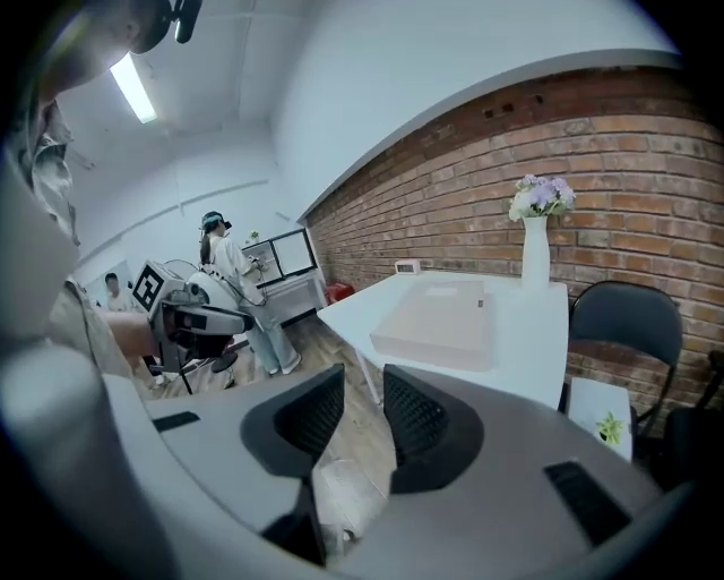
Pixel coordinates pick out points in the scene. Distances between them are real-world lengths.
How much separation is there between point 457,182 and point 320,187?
1.130 m

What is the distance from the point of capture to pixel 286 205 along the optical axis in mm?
2395

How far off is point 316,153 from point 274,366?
80.79 inches

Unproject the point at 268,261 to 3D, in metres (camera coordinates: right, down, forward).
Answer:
(-1.079, -0.253, 1.814)

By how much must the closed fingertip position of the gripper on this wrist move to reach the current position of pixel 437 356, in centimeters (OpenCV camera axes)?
(16.0, 9.7, 21.3)

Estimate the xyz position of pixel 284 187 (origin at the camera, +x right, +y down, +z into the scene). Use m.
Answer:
(-1.193, -1.462, 2.286)

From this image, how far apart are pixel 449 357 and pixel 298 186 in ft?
7.149

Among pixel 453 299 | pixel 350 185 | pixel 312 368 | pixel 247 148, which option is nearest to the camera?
pixel 453 299

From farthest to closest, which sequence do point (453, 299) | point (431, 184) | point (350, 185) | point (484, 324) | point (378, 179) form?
1. point (350, 185)
2. point (378, 179)
3. point (431, 184)
4. point (453, 299)
5. point (484, 324)

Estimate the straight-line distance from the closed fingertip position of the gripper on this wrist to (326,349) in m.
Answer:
1.861

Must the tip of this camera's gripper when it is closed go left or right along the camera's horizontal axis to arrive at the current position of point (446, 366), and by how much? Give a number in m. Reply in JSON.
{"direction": "right", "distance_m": 0.181}

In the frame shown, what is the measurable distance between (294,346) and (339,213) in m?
1.644

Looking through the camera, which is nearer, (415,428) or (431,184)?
(415,428)

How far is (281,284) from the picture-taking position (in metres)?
1.857

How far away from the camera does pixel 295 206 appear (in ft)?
6.959

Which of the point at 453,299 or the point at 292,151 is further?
the point at 292,151

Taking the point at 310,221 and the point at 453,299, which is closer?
the point at 453,299

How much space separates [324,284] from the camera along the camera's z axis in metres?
2.609

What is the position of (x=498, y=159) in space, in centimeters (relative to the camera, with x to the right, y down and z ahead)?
(50.0, -45.7, 44.7)

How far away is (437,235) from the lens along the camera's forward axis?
2.652 ft

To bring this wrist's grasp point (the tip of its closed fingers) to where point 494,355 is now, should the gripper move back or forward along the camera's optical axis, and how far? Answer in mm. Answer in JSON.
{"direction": "forward", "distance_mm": 190}

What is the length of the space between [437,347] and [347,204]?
136.1cm

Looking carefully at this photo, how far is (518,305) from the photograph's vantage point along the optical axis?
16.09 inches

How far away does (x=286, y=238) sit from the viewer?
5.890 feet

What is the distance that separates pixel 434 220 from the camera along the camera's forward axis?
0.787 m

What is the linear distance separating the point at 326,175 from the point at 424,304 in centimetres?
124.9

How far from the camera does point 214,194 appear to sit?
180.0 centimetres
